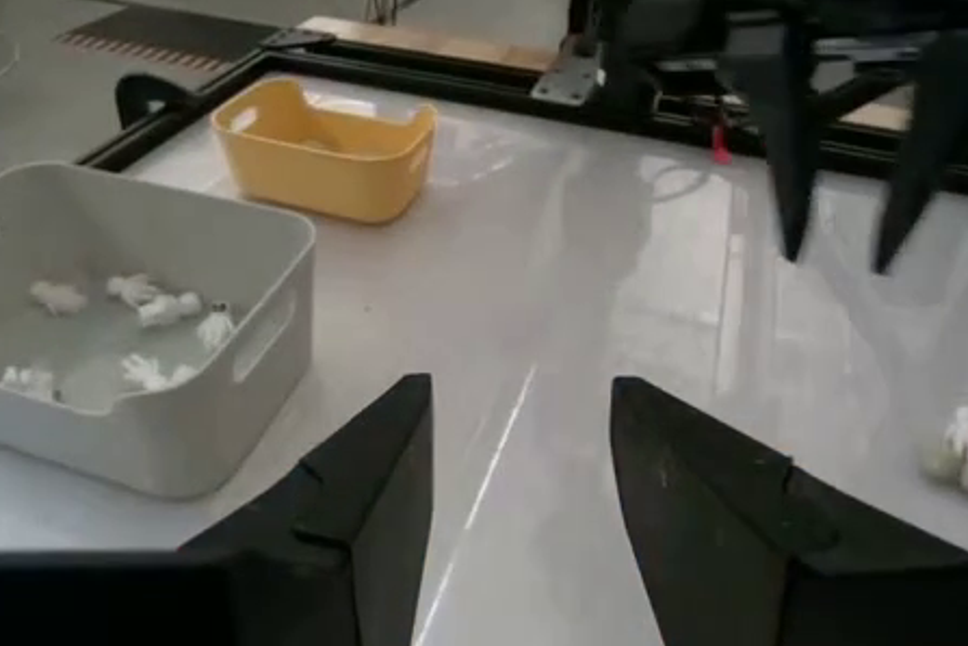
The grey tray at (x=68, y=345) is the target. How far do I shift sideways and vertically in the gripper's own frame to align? left: 233 mm, down: 112 mm
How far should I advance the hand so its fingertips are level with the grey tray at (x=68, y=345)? 261 mm
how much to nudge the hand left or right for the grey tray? left: 233 mm
